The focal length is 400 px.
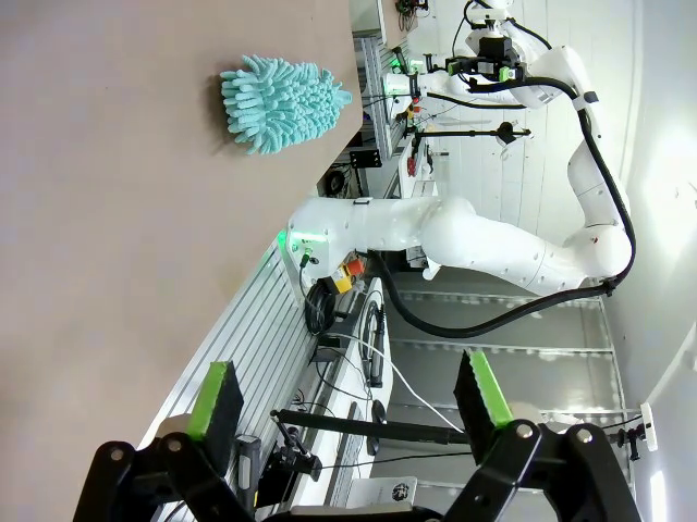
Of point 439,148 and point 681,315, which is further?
point 439,148

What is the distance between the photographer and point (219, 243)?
397mm

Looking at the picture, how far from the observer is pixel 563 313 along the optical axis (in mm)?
3706

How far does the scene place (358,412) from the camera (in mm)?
1099

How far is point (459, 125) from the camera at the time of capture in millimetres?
3041

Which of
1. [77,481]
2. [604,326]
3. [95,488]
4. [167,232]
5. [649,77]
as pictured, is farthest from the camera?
[604,326]

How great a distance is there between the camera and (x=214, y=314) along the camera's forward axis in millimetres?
391

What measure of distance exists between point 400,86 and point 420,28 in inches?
58.80

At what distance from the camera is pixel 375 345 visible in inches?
50.02

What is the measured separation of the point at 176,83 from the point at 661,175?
139.62 inches

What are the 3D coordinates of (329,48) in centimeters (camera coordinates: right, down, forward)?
(-3.6, -39.6, 63.9)

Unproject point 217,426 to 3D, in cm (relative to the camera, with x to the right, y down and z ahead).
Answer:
(-3.7, 4.5, 10.1)

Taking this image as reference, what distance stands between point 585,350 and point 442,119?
2.561 metres

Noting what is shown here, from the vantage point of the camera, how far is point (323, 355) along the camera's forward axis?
105.4 cm

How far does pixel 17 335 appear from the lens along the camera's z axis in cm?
18.2

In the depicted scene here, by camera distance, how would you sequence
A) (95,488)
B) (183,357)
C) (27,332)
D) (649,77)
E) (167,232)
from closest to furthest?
(95,488) → (27,332) → (167,232) → (183,357) → (649,77)

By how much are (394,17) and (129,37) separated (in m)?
1.680

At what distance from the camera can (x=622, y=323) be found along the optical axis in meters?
3.157

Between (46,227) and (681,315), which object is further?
(681,315)

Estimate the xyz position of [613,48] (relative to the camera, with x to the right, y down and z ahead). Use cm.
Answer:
(225.0, -186.3, 244.4)

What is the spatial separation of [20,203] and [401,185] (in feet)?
6.140

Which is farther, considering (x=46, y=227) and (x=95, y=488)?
(x=46, y=227)

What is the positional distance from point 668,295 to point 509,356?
159.1 cm
